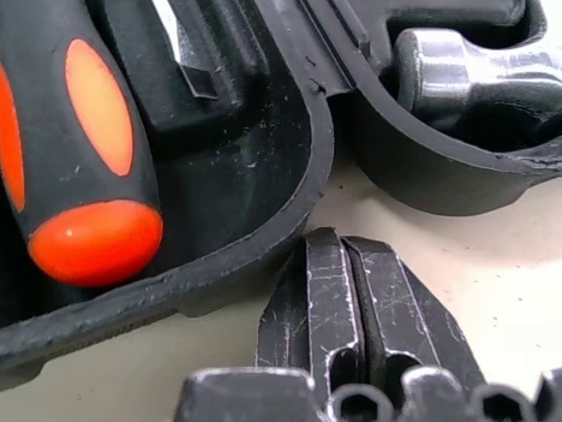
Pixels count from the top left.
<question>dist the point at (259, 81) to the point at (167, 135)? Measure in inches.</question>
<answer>Roughly 0.9 in in a straight line.</answer>
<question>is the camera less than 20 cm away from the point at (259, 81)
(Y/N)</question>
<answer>Y.</answer>
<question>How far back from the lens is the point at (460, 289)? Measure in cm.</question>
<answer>Maybe 11.0 cm.</answer>
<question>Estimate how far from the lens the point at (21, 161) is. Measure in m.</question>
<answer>About 0.085 m.</answer>
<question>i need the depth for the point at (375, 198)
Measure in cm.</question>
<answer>12.3 cm from the camera.</answer>
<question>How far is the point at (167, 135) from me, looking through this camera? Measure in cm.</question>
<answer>It's 10.9 cm away.</answer>
